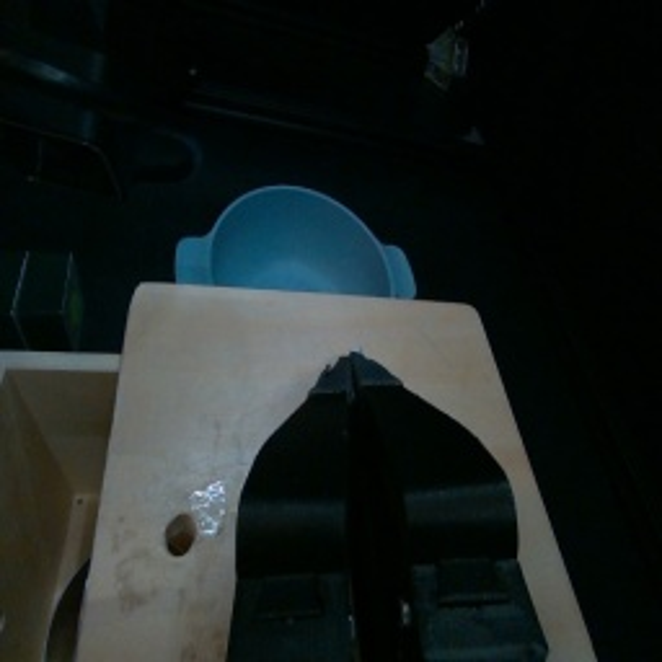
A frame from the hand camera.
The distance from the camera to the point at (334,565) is 0.072 metres.
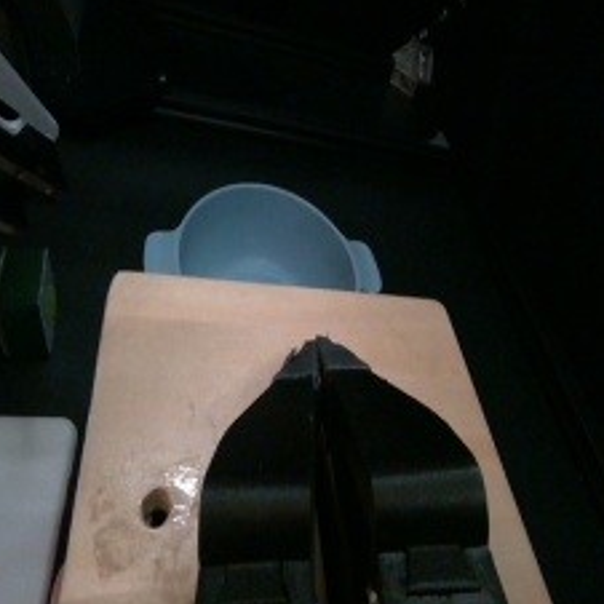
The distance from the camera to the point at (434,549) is 0.072 metres.
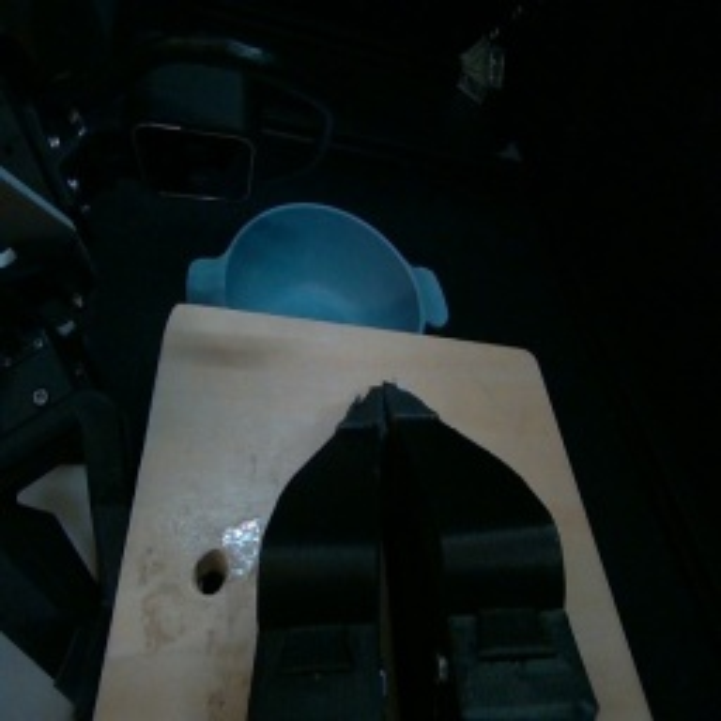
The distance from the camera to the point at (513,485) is 0.085 metres.
